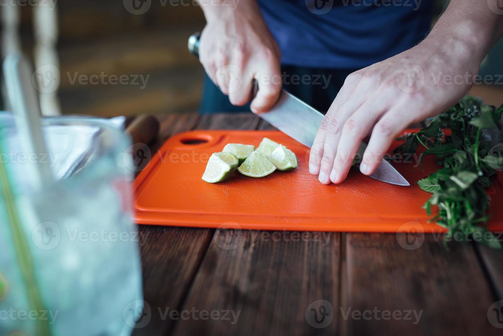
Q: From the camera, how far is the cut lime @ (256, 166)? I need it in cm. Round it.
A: Its depth is about 66 centimeters.
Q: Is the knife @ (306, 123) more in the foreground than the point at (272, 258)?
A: nope
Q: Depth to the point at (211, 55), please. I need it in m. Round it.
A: Looks like 0.79 meters.
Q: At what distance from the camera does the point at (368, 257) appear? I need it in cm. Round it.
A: Close to 52 centimeters.
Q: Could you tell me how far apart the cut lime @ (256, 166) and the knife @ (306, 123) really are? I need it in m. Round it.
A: Straight line: 0.10 meters.
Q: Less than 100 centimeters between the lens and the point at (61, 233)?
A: yep
